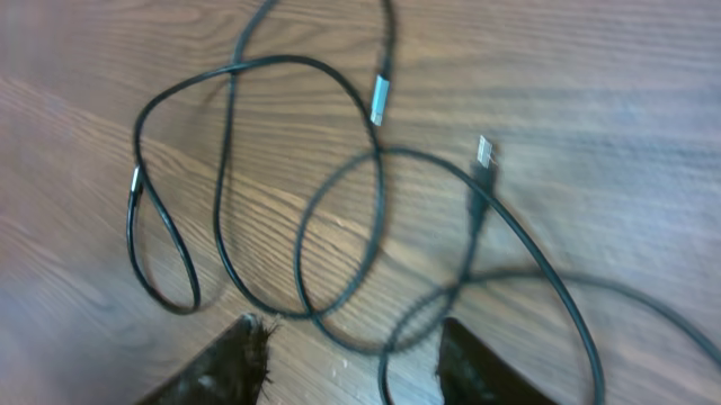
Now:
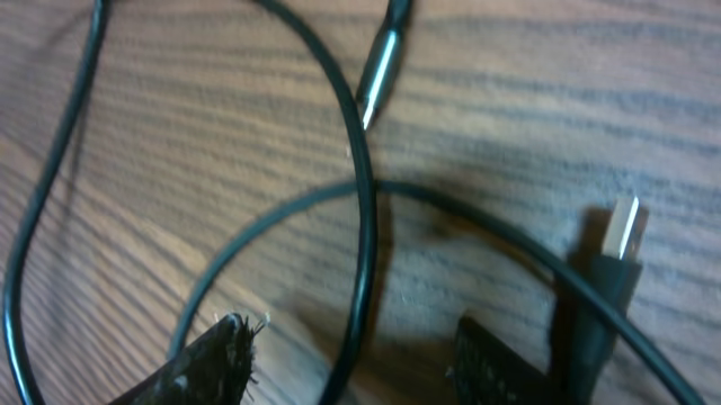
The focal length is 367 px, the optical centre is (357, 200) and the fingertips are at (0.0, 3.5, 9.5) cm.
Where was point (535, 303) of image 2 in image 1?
[459, 193]
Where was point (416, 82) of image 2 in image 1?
[399, 98]
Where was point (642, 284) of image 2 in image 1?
[502, 177]
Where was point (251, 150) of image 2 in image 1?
[322, 143]
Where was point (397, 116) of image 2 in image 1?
[391, 116]
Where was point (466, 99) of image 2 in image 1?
[423, 103]
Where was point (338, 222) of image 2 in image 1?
[368, 172]
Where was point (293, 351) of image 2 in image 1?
[354, 238]
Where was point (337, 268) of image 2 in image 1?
[369, 195]
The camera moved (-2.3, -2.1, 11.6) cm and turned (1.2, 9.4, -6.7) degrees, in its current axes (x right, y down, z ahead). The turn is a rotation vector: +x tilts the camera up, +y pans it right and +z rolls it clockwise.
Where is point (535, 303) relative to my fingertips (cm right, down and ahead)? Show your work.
Match in image 1: (459, 193)
Lens distortion: small
Corrected for the turn = (459, 193) rotated by (-1.2, -9.4, 6.7) degrees = (396, 209)
Parallax in x = 396 - 535 = -139 px
Pixels from centre = 396 - 357 = 39 px
Depth = (focal length * move right - pixels from centre * move ahead) / parallax = (367 * (-2.3) - 39 * 11.6) / (-139) = (-844.1 - 452.4) / (-139) = -1296.5 / (-139) = 9.3 cm
Right of the camera = (x - centre x) * depth / focal length = (535 - 357) * 9.3 / 367 = 4.5 cm
Down from the camera = (y - centre y) * depth / focal length = (303 - 200) * 9.3 / 367 = 2.6 cm
Offset = (right, down, depth) - fingertips = (4.5, 2.6, 9.3) - (0.0, 3.5, 9.5) = (4.5, -0.9, -0.2) cm
Between the fingers? maybe
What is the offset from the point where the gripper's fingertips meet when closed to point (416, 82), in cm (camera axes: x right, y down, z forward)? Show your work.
Match in image 1: (399, 98)
Lens distortion: small
Corrected for the turn = (399, 98) rotated by (-1.2, -9.4, 6.7) degrees = (350, 109)
Parallax in x = 350 - 416 = -66 px
Pixels from centre = 350 - 357 = -7 px
Depth = (focal length * move right - pixels from centre * move ahead) / parallax = (367 * (-2.3) - (-7) * 11.6) / (-66) = (-844.1 - (-81.2)) / (-66) = -762.9 / (-66) = 11.6 cm
Right of the camera = (x - centre x) * depth / focal length = (416 - 357) * 11.6 / 367 = 1.9 cm
Down from the camera = (y - centre y) * depth / focal length = (82 - 200) * 11.6 / 367 = -3.7 cm
Offset = (right, down, depth) - fingertips = (1.9, -3.7, 11.6) - (0.0, 3.5, 9.5) = (1.9, -7.2, 2.1) cm
Between the fingers? no
